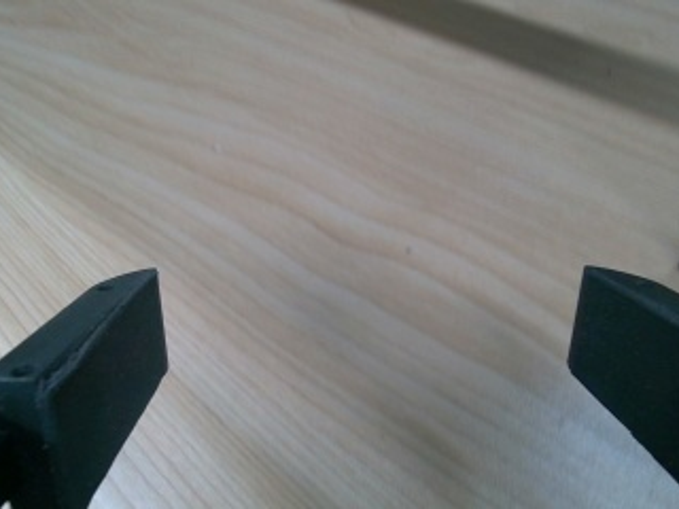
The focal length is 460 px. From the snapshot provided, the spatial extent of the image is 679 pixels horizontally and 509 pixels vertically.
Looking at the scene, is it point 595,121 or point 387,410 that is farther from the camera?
point 595,121

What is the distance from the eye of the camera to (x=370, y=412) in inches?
5.12

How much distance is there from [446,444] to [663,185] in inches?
5.17

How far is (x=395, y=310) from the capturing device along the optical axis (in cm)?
15.0

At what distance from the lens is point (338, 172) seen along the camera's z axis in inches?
7.11

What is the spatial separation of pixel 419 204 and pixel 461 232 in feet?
0.061

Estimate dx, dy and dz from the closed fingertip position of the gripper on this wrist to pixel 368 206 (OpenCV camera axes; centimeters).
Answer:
(0.6, -2.4, 6.0)

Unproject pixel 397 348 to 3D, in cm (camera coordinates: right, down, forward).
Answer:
(1.8, 2.9, 14.3)

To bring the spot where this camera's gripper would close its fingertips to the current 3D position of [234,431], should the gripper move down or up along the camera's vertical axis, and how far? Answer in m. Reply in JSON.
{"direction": "down", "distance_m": 0.042}

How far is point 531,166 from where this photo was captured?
18.5 cm

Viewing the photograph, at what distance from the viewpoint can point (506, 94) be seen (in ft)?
0.681

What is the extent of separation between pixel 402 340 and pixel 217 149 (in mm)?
106

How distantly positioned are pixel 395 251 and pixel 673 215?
0.101m

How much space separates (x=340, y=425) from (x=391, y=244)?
65 millimetres

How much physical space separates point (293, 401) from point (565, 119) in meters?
0.163

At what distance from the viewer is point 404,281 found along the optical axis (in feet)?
0.513

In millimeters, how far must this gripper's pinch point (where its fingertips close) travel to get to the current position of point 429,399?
46

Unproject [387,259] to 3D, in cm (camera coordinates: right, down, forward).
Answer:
(1.6, 0.2, 16.1)

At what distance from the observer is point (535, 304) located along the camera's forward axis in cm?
15.2

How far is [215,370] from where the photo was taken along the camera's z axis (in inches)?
5.32

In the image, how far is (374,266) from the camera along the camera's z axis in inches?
6.27

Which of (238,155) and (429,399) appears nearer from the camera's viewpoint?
(429,399)

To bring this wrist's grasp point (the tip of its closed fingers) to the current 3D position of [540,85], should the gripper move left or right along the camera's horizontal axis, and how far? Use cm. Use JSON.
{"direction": "right", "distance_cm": 8.6}

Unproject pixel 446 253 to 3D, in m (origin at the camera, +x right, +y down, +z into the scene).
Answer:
(0.037, 0.000, 0.163)

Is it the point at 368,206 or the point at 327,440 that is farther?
the point at 368,206
